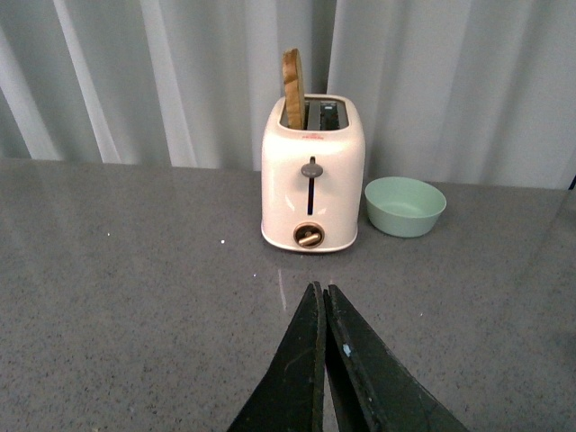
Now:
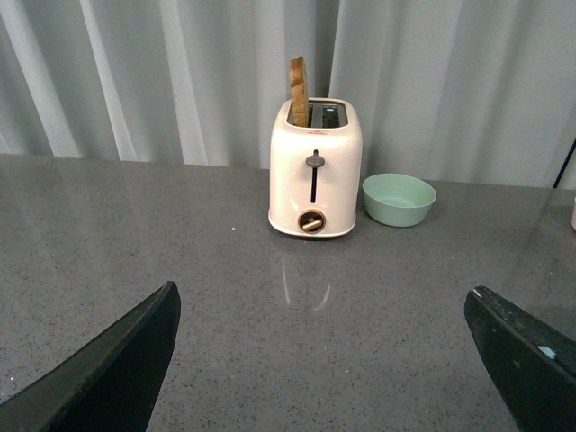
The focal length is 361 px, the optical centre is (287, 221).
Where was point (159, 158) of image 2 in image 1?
[145, 160]
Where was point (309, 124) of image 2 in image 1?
[305, 125]
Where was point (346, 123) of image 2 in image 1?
[346, 124]
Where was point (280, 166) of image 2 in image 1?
[273, 174]
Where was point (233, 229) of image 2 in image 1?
[222, 241]
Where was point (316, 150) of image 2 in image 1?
[313, 157]
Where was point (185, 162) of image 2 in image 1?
[173, 164]
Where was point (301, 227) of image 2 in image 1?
[297, 241]
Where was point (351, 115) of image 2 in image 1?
[352, 114]
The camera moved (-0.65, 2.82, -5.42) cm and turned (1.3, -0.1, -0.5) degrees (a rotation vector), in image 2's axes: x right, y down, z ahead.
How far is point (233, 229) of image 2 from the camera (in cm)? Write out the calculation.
In image 1: (222, 241)
Lens distortion: small
Without the rotation = (222, 241) rotated by (-1.3, 0.1, 0.5) degrees = (222, 249)
Parallax in y = 249 − 229 = 20 px
Pixels from centre = 249 − 221 = 28 px
Depth = (focal length × move down − pixels from centre × move ahead) ÷ parallax = (361 × 2.82 − 28 × (-5.42)) ÷ 20 = (1018.02 − (-151.76)) ÷ 20 = 1169.78 ÷ 20 = 58.5 cm
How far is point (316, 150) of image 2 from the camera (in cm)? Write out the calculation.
In image 1: (313, 157)
Lens distortion: small
Without the rotation = (313, 157) rotated by (-1.3, 0.1, 0.5) degrees = (314, 166)
Parallax in y = 166 − 150 = 16 px
Pixels from centre = 166 − 221 = -55 px
Depth = (focal length × move down − pixels from centre × move ahead) ÷ parallax = (361 × 2.82 − (-55) × (-5.42)) ÷ 16 = (1018.02 − 298.1) ÷ 16 = 719.92 ÷ 16 = 45.0 cm
